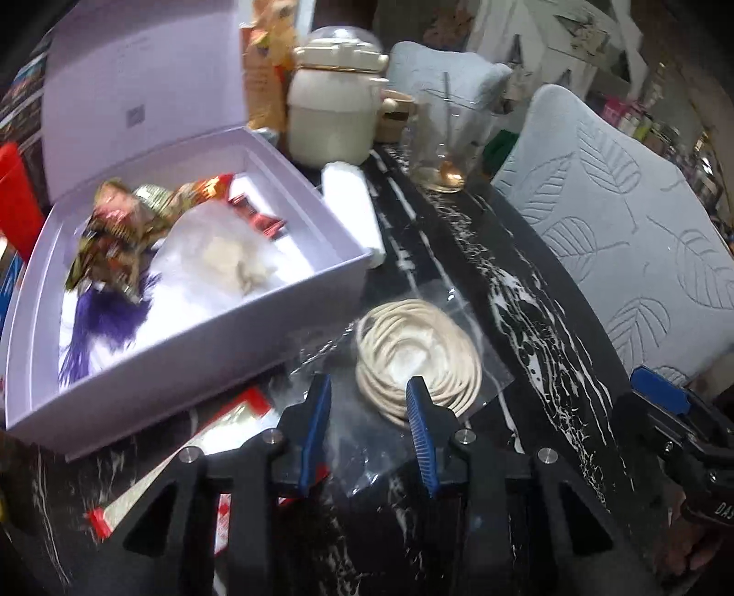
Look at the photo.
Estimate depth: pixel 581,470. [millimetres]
131 mm
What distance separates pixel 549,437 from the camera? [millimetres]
145 mm
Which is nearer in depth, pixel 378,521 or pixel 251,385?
Pixel 378,521
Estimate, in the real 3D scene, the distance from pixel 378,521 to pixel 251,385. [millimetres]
97 mm
